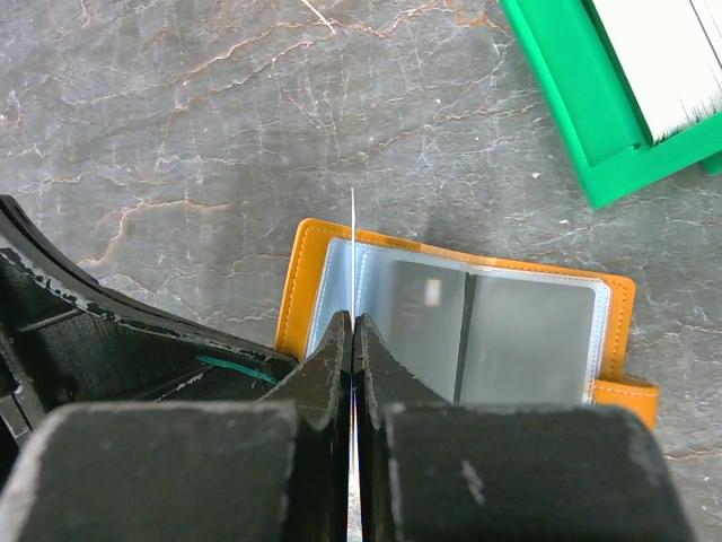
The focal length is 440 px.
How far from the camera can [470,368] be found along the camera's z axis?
206mm

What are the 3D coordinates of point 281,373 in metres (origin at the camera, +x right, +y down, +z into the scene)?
(-0.030, 0.039, 0.173)

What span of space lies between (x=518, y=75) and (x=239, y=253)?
17.6 centimetres

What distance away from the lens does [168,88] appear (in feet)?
0.931

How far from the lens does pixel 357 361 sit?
0.337 feet

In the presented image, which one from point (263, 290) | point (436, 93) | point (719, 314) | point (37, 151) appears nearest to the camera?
point (719, 314)

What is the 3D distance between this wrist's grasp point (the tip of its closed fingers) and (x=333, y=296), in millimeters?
34

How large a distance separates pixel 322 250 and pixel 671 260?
152 mm

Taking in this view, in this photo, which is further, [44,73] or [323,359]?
[44,73]

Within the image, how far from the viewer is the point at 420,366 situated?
0.210 meters

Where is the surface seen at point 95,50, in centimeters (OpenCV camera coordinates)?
(-18.5, -15.6, 30.7)

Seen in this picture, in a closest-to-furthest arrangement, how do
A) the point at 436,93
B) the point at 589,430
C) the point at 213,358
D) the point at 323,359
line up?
the point at 589,430
the point at 323,359
the point at 213,358
the point at 436,93

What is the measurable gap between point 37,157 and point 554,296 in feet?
1.157

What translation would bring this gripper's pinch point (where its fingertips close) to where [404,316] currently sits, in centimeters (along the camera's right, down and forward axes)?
(2.3, 0.3, 5.8)

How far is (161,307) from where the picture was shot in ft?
0.887

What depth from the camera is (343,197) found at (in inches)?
9.44

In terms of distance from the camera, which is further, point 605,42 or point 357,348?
point 605,42

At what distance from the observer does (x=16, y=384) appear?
0.117m

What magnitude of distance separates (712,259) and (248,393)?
0.656ft

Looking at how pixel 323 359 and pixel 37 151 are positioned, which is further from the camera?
pixel 37 151

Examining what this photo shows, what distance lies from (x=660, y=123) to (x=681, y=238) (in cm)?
6.8

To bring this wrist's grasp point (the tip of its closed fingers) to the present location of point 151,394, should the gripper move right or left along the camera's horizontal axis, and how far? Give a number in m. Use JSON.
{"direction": "left", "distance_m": 0.068}

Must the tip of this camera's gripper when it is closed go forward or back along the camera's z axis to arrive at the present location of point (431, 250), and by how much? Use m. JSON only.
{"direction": "forward", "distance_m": 0.057}

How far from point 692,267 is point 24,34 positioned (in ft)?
1.499

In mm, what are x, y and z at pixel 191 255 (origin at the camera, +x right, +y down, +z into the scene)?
(-102, -10, 267)

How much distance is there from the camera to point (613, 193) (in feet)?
0.547

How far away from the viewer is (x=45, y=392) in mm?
123
